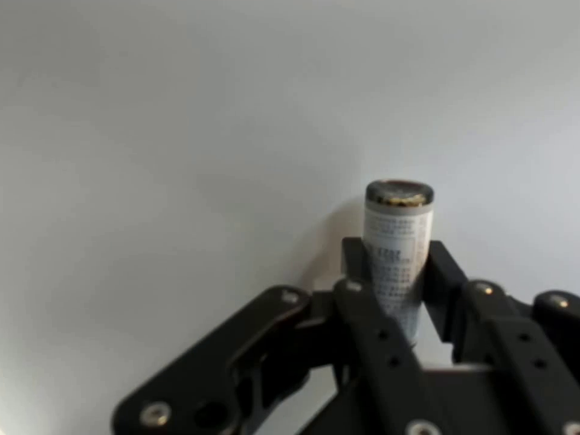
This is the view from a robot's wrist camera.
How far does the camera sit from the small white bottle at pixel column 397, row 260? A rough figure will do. roughly 6 inches
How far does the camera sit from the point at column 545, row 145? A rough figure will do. roughly 7 inches
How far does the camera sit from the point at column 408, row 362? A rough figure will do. roughly 3 inches
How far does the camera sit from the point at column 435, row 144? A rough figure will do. roughly 7 inches
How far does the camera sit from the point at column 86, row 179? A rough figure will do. roughly 7 inches
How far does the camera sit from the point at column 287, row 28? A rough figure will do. roughly 6 inches
